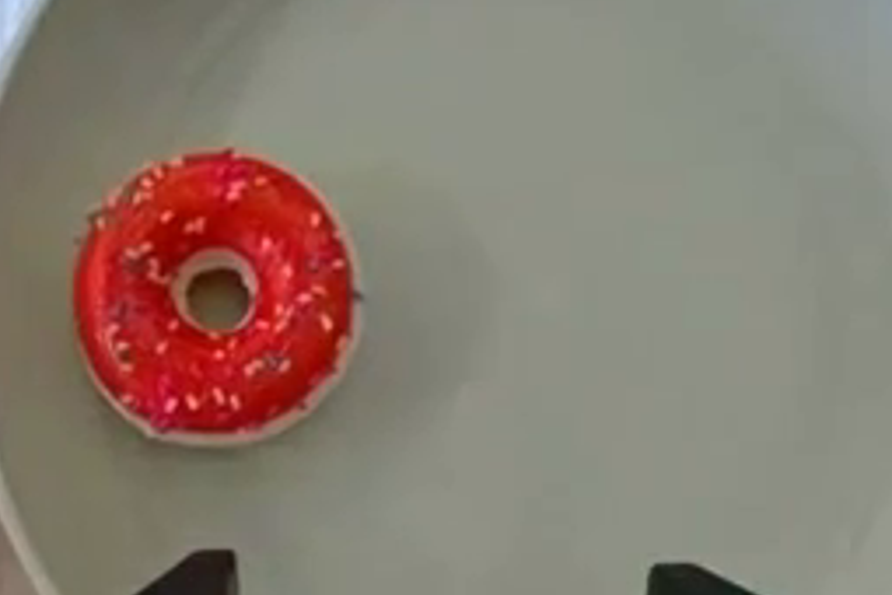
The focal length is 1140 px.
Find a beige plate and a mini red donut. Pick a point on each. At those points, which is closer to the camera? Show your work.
Beige plate: pixel (652, 64), depth: about 21.4 cm
Mini red donut: pixel (218, 211), depth: about 18.7 cm
Comparison: 18.7 < 21.4
Answer: mini red donut
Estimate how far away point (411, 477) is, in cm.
20.0
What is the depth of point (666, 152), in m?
0.212
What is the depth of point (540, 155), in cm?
21.1
